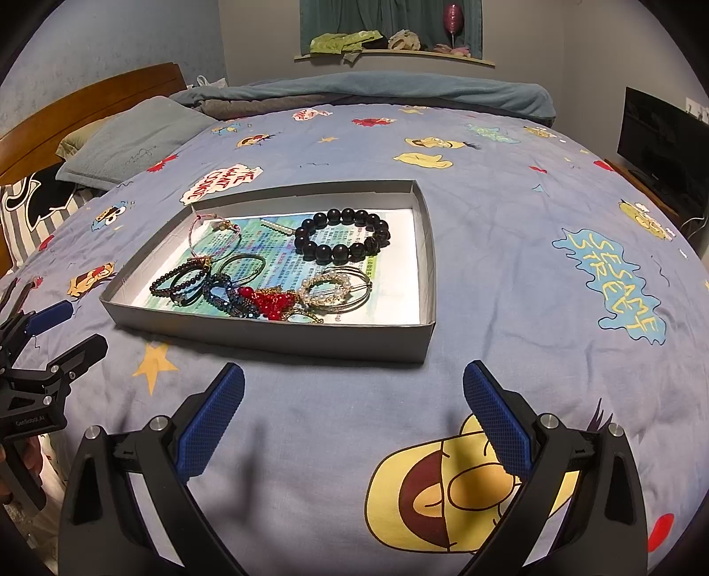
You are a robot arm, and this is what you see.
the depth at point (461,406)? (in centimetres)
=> Around 13.1 cm.
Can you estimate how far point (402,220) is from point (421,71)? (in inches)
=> About 86.6 in apart.
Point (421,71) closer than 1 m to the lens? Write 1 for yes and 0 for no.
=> 0
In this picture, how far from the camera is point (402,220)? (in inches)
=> Roughly 10.4 in.
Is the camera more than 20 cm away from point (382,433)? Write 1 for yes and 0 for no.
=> 0
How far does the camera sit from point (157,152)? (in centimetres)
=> Roughly 67.1 cm from the viewpoint.
